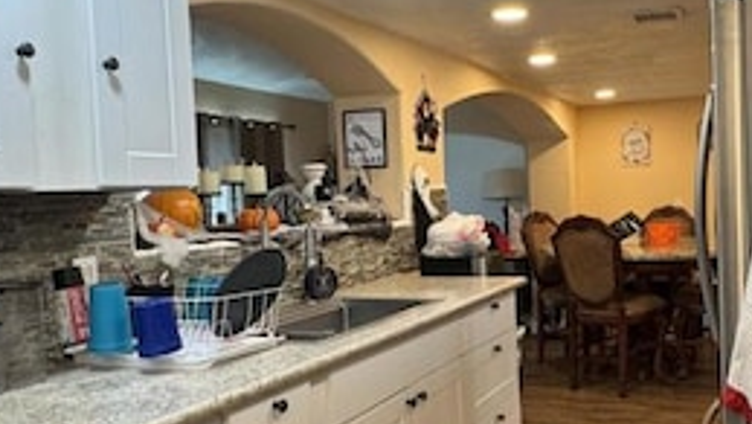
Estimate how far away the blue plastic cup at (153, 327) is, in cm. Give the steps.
Endpoints: (154, 294), (154, 359)
Actual span ≈ 15.6 cm
Span in pixels = 359 − 294 = 65 px
Focal length ≈ 740 px
Distance from the camera = focal length × actual span / span in pixels = 740 × 15.6 / 65 = 177.6 cm
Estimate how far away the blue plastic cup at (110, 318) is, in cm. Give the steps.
Endpoints: (110, 281), (110, 354)
Actual span ≈ 17.9 cm
Span in pixels = 354 − 281 = 73 px
Distance from the camera = focal length × actual span / span in pixels = 740 × 17.9 / 73 = 181.5 cm
